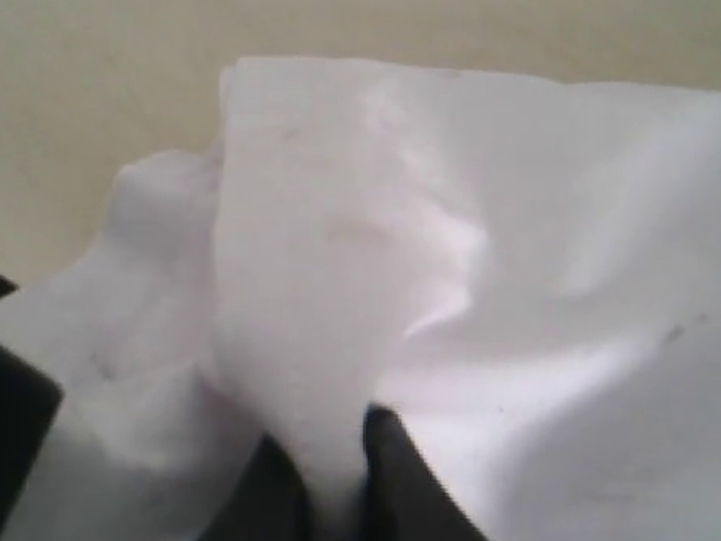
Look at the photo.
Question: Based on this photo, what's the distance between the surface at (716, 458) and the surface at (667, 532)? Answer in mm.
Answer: ~21 mm

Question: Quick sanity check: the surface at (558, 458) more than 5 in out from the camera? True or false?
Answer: true

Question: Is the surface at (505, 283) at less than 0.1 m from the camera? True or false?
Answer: false

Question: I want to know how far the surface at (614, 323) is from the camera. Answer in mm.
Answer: ~195 mm

